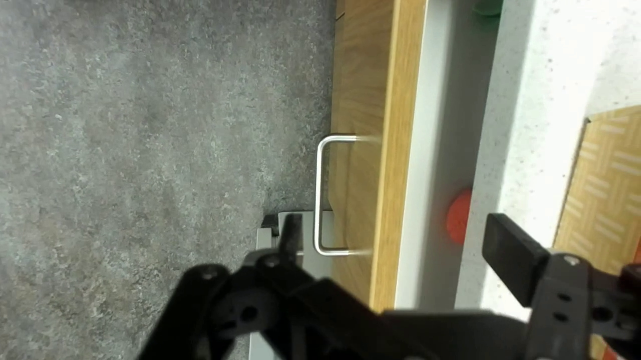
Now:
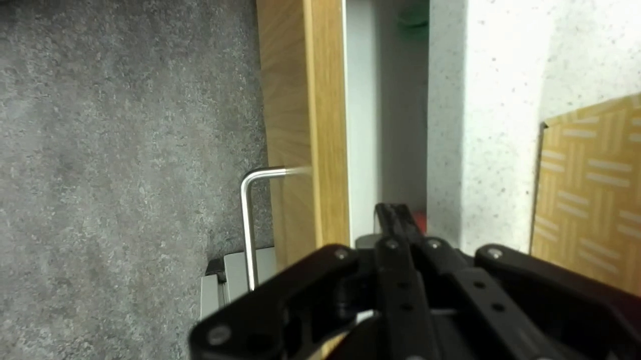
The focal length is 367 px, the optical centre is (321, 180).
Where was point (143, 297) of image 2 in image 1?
[205, 239]
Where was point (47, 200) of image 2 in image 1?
[135, 144]
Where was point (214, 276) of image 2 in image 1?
[269, 229]
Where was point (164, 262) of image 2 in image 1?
[225, 211]
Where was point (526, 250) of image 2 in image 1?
[555, 224]
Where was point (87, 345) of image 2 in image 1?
[156, 272]
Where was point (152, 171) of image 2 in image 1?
[223, 127]
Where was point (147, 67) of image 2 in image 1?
[228, 31]
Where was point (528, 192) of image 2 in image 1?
[564, 175]
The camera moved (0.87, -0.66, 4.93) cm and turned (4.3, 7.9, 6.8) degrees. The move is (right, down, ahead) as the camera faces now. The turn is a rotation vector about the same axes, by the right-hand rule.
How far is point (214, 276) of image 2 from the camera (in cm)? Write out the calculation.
Match in image 1: (269, 229)
Lens distortion: small
With the camera's turn undone = (269, 229) rotated by (-4.3, -7.9, -6.8) degrees = (223, 268)
Parallax in x = 223 − 214 = 9 px, too small to triangulate
Depth ≈ 91.0 cm
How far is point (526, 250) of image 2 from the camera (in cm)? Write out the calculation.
Match in image 1: (555, 224)
Lens distortion: small
With the camera's turn undone = (555, 224) rotated by (-4.3, -7.9, -6.8) degrees = (496, 224)
Parallax in x = 496 − 526 = -30 px
Pixels from centre = 496 − 321 = 175 px
Depth = (focal length × move right − pixels from centre × move ahead) / parallax = (367 × 0.87 − 175 × 4.93) / (-30) = (319.29 − 862.75) / (-30) = -543.46 / (-30) = 18.1 cm
